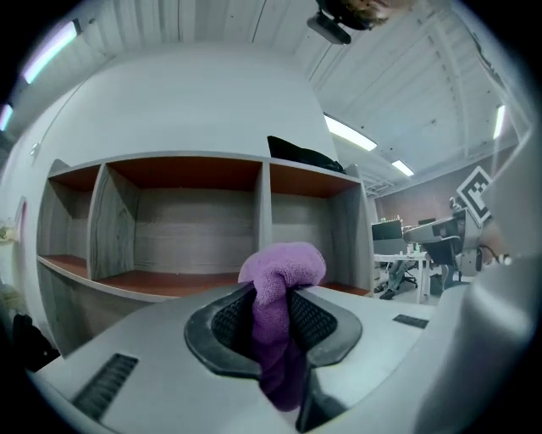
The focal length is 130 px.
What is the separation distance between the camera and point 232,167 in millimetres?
215

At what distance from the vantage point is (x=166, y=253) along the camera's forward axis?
243 mm

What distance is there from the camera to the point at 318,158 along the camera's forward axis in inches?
11.92

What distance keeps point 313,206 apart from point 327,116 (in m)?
1.481

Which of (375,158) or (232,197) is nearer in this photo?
(232,197)

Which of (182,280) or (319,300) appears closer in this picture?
(319,300)

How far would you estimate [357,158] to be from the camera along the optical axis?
2.507 metres

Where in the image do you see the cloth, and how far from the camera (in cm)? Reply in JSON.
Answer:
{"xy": [279, 285], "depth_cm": 8.1}

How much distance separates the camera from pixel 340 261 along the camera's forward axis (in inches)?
13.42

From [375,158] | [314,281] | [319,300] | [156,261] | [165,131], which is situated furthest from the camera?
[375,158]

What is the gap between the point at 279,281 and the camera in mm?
83

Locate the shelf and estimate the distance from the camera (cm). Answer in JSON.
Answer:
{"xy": [264, 212], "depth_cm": 19.0}

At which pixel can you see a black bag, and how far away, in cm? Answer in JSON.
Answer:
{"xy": [304, 156], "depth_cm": 30.7}

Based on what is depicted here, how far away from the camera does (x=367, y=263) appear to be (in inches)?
9.96

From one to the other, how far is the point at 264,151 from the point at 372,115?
241.9 cm

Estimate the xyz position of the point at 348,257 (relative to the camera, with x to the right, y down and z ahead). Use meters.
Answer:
(0.215, 0.112, 0.314)

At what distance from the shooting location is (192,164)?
0.192m

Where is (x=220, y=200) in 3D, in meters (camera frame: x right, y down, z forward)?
(-0.124, -0.041, 0.304)

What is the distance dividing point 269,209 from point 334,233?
276 millimetres

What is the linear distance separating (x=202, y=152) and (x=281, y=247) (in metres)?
0.189
